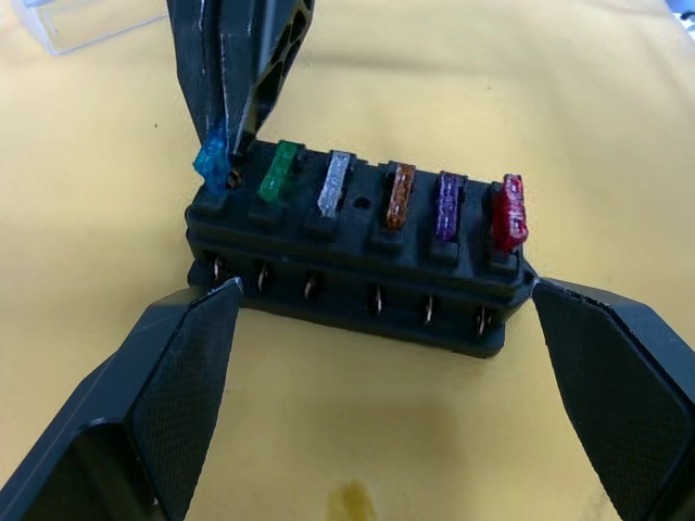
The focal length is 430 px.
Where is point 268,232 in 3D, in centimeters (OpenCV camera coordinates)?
(-2.0, -0.7, 11.2)

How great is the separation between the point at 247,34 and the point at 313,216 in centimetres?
4.5

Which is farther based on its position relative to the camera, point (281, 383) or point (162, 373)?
point (281, 383)

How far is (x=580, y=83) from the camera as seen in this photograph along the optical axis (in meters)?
0.207

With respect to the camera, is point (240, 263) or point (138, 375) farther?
point (240, 263)

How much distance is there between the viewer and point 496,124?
18.5 centimetres

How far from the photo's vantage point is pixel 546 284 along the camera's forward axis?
96 millimetres

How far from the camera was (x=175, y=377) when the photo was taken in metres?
0.067

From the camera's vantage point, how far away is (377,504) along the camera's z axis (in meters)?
0.102

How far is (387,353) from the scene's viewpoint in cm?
12.5

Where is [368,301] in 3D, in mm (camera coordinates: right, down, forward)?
(6, 12, 122)

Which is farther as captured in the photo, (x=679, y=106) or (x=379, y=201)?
(x=679, y=106)

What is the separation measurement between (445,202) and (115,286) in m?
0.102

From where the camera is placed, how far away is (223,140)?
11.1 cm

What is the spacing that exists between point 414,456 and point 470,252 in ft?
0.179

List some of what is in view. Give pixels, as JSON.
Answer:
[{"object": "clear cover", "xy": [92, 20]}]

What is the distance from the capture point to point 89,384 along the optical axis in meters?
0.061

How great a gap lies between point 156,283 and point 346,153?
0.072m
